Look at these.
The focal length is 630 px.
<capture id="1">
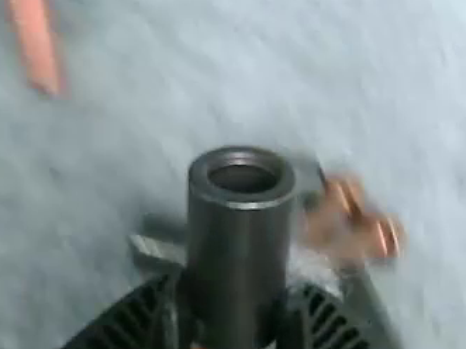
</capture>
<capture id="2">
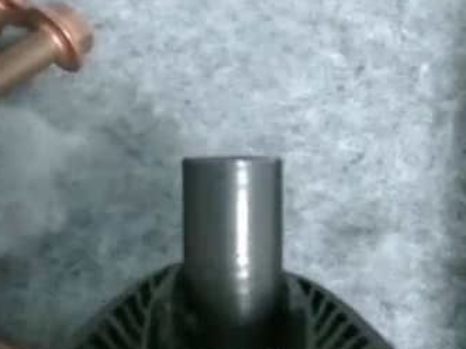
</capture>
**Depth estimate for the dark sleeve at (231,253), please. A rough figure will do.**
115 mm

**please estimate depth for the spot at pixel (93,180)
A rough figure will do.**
169 mm

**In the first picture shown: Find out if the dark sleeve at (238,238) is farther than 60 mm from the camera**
yes

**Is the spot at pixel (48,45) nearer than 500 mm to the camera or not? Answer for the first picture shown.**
yes

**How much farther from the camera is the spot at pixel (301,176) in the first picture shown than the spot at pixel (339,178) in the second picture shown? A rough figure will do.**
55 mm

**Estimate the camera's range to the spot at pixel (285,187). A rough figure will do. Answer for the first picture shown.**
108 mm

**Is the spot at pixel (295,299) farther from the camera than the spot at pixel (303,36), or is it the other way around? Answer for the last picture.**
the spot at pixel (303,36)

